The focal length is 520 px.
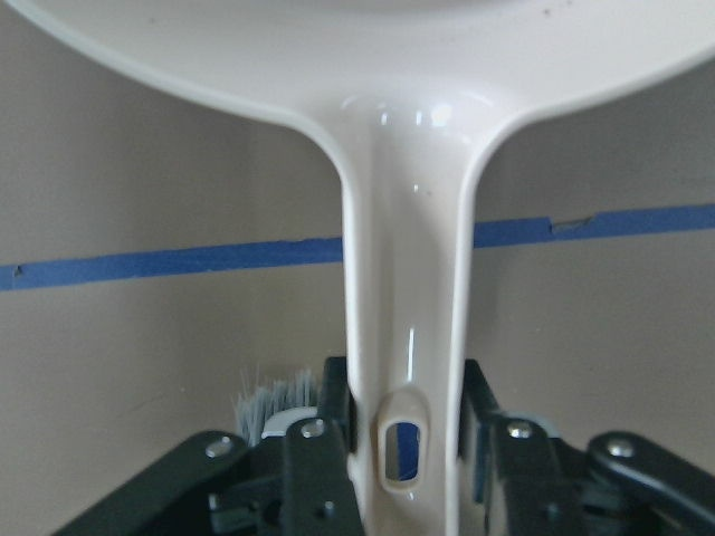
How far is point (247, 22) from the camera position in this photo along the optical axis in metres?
0.140

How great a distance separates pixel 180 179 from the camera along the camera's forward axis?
17.2 centimetres

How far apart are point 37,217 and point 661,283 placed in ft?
0.731

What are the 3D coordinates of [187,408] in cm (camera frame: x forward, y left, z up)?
(20.0, 6.8, -5.5)

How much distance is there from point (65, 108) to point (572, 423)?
0.713 feet

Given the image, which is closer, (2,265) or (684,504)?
(684,504)

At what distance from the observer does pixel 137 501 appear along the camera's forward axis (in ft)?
0.283

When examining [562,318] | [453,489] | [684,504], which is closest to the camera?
[684,504]

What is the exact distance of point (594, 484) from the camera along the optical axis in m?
0.100

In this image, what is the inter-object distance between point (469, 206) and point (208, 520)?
94mm

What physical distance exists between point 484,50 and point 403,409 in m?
0.104

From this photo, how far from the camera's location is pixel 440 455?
5.73 inches

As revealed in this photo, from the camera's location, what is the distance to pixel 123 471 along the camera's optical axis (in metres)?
0.208

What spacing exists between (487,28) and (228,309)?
0.411 feet

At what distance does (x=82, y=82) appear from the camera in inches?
6.34

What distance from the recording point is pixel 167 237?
17.8 centimetres

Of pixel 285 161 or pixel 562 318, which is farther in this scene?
pixel 562 318

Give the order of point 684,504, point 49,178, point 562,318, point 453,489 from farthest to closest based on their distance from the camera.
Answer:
point 562,318 > point 49,178 > point 453,489 > point 684,504

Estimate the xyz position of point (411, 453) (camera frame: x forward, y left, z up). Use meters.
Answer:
(0.163, -0.015, -0.059)

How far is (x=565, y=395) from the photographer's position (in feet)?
0.672

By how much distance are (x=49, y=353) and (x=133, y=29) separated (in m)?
0.125

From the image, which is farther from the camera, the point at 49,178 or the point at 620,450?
the point at 49,178

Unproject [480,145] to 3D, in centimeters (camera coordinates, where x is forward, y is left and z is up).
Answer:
(13.5, -3.1, 3.2)
